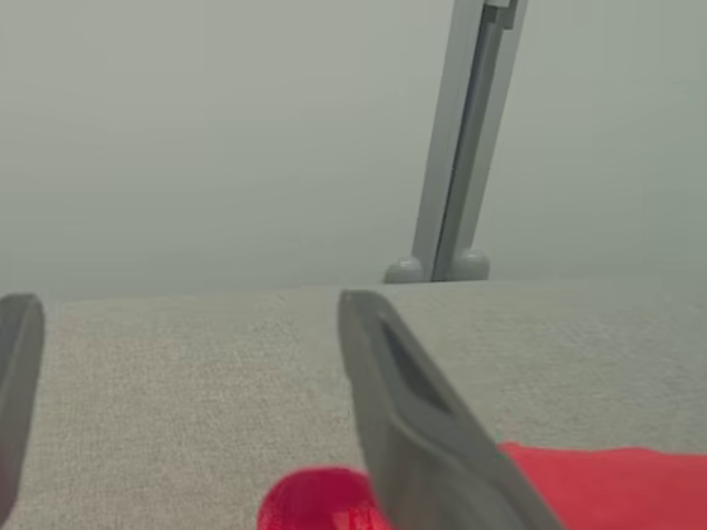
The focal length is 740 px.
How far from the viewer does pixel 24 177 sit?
61.9 centimetres

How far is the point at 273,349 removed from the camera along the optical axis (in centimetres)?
38.0

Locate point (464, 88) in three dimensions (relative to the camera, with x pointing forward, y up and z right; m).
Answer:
(0.733, 0.166, 0.101)

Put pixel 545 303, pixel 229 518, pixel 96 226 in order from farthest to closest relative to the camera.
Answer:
1. pixel 96 226
2. pixel 545 303
3. pixel 229 518

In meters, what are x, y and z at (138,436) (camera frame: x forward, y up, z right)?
(0.302, -0.073, -0.090)

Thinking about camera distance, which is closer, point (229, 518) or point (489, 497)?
point (489, 497)

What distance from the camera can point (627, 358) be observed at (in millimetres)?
408

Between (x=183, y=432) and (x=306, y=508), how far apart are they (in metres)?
0.101

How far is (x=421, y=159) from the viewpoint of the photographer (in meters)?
0.749

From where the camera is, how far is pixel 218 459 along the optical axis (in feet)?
0.965

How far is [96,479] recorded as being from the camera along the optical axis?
275mm

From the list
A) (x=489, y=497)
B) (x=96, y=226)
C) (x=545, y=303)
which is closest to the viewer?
(x=489, y=497)

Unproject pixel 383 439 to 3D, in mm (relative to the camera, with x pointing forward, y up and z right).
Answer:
(85, -20, 3)

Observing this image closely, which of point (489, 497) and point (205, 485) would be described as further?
point (205, 485)

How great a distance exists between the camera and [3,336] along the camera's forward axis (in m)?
0.088

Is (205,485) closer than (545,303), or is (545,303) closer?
(205,485)

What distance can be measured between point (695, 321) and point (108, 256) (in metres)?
0.476

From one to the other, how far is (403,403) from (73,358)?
0.997 ft

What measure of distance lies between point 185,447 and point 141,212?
0.414 meters

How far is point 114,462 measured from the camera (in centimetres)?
28.4

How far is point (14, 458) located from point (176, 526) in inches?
7.70

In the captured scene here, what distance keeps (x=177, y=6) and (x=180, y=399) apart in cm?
39.3

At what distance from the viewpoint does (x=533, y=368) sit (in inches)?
15.25
